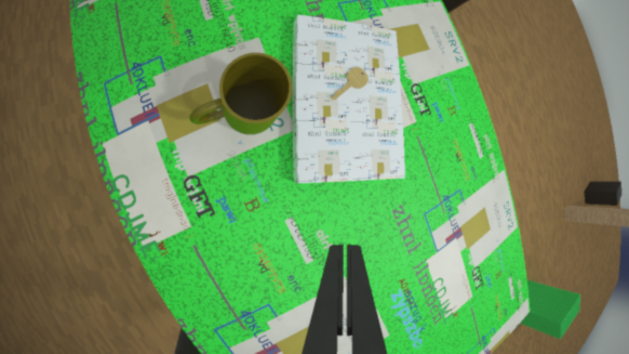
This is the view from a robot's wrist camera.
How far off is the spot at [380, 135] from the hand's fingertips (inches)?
10.6 in.
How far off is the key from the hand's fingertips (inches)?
10.9 in.
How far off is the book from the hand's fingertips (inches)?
10.3 in.
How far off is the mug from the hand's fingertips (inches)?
10.6 in.
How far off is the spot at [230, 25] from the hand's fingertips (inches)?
13.0 in.
